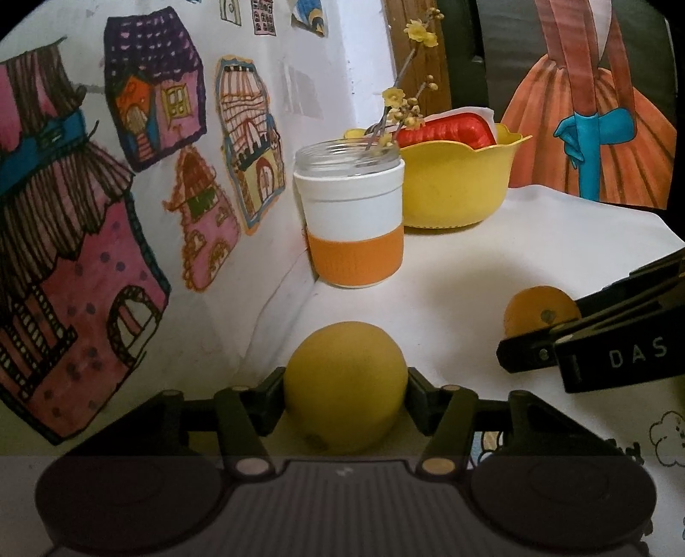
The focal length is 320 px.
**Question:** narrower than 2.6 cm, the lemon near 344,392? Yes or no?
**Answer:** No.

**Question:** Estimate the distance between the camera and the orange near 537,310.
**Answer:** 14.7 cm.

**Question:** The white table near 534,239 and the lemon near 344,392: which of them is farther from the lens?
**Answer:** The white table.

